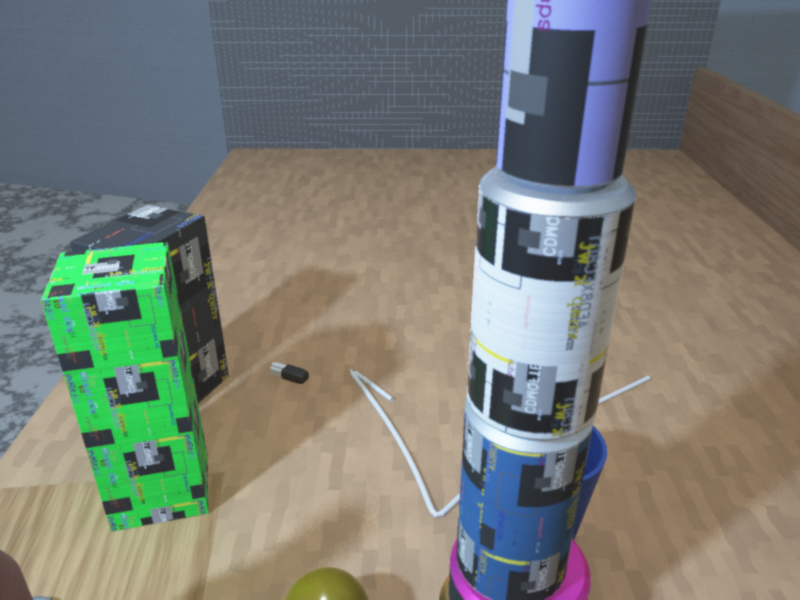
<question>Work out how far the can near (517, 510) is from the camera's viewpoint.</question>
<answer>343 mm.</answer>
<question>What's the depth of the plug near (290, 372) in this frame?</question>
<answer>681 mm.</answer>
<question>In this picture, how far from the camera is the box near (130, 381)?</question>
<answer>459 mm.</answer>
